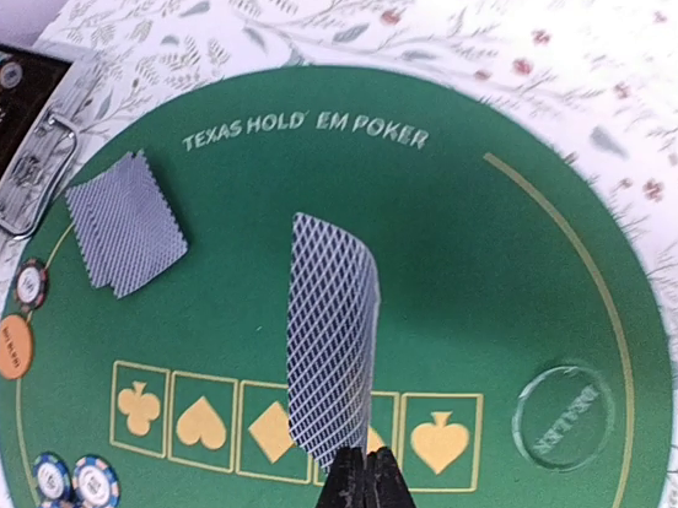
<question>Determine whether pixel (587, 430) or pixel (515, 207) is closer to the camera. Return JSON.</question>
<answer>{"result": "pixel (587, 430)"}</answer>
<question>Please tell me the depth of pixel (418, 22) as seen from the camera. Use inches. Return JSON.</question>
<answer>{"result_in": 11.0}</answer>
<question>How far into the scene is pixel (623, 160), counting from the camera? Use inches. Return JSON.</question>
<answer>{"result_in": 9.1}</answer>
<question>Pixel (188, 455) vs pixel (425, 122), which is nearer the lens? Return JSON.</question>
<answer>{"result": "pixel (188, 455)"}</answer>
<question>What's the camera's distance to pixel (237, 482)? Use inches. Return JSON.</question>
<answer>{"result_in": 8.3}</answer>
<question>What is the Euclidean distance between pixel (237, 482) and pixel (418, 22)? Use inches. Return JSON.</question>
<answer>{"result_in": 13.1}</answer>
